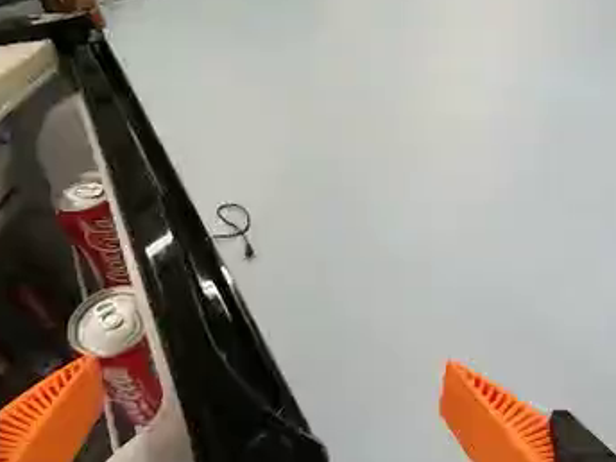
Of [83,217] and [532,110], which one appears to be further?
[532,110]

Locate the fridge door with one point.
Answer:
[197, 321]

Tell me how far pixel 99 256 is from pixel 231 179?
1.256 meters

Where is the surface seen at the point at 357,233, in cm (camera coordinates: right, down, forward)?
(15.2, 1.5, 137.0)

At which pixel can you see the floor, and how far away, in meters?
(439,151), 1.712 meters

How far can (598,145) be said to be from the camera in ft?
5.609

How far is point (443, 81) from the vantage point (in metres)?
2.132

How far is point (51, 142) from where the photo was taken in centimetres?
48.5

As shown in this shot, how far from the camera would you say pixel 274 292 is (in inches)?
46.91

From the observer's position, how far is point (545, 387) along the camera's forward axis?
0.976 m

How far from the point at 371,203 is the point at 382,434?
795mm

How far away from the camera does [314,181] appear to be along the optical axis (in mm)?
1583

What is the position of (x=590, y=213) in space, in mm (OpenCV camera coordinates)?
(885, -46, 1426)

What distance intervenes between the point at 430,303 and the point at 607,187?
32.99 inches

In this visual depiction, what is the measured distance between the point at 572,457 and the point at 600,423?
1032 mm

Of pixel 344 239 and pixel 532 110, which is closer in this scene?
pixel 344 239

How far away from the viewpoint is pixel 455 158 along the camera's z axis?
1.673m

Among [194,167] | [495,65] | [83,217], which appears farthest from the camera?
[495,65]

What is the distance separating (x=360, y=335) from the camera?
108.1 cm
